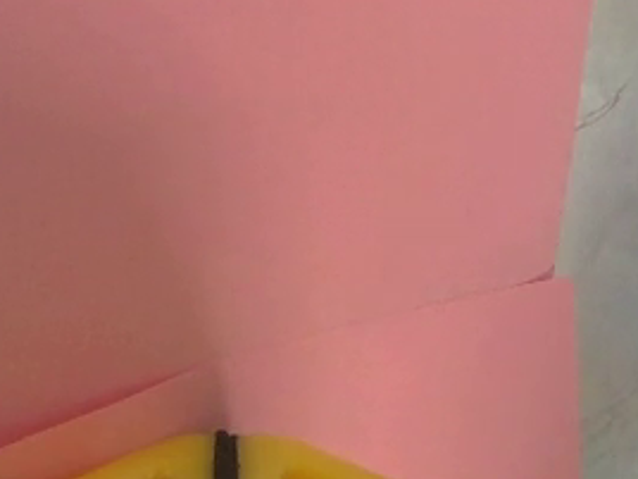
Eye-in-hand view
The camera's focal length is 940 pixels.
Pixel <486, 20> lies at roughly 0.107 metres from the camera.
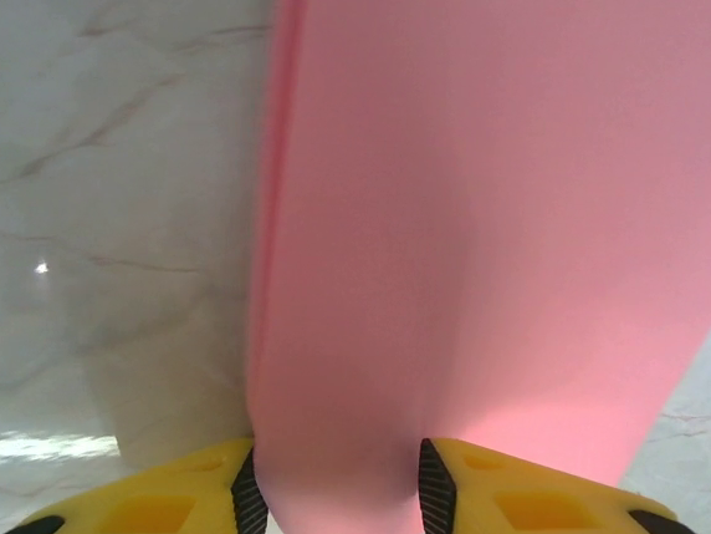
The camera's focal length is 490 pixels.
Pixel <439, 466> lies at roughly 0.077 metres from the camera.
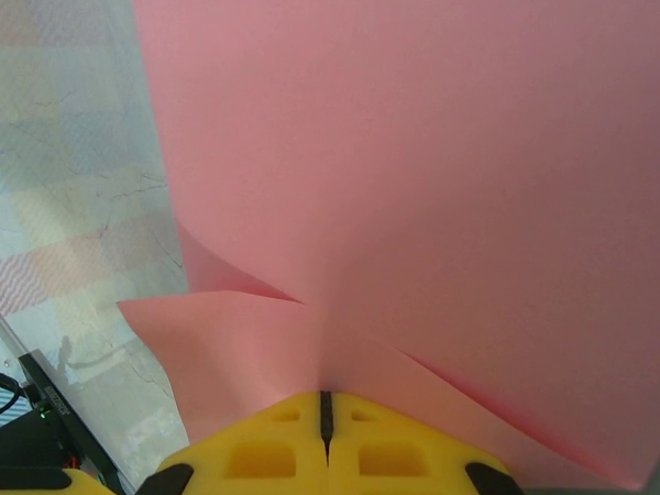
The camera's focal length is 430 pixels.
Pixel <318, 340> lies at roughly 0.085 metres from the camera.
